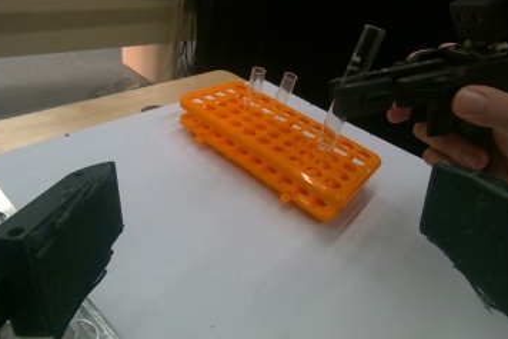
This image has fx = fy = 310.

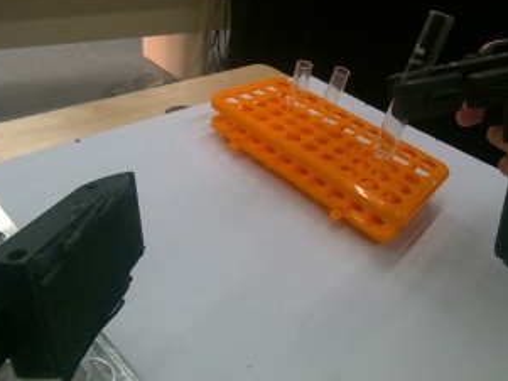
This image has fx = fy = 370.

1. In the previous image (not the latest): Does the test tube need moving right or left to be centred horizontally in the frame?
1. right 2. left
2
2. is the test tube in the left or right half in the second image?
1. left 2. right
2
